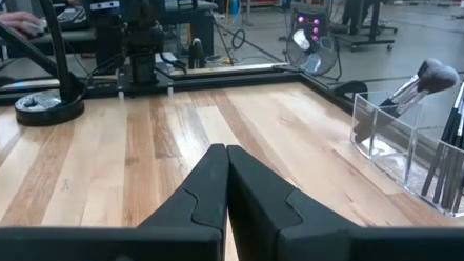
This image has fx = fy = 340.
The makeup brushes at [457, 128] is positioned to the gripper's right.
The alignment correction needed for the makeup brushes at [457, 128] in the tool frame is 28 centimeters right and 11 centimeters down.
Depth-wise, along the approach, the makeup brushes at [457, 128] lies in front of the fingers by 24 centimeters.
